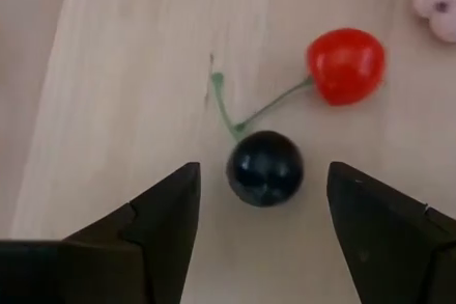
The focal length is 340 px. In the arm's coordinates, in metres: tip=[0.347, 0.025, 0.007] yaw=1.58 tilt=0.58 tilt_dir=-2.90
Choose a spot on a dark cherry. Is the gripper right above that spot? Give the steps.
Dark cherry: pixel (265, 163)
Where the gripper would land: (256, 179)
Gap right in the image ≈ 0.003 m
Gap up in the image ≈ 0.005 m
Image right, in the arm's axes = (cos(yaw), sin(yaw)) = (cos(1.58), sin(1.58)) = (-0.009, 1.000)
Image up, in the arm's axes = (-sin(yaw), cos(yaw)) = (-1.000, -0.009)
Move = gap right × image right + gap up × image up = 0.003 × (-0.009, 1.000) + 0.005 × (-1.000, -0.009) = (-0.005, 0.003) m
New position = tip + move = (0.347, 0.025) + (-0.005, 0.003) = (0.342, 0.028) m
Length of the move = √((-0.005)² + 0.003²) = 0.006 m
Lined up (within 0.02 m)? 0.006 < 0.02, so yes
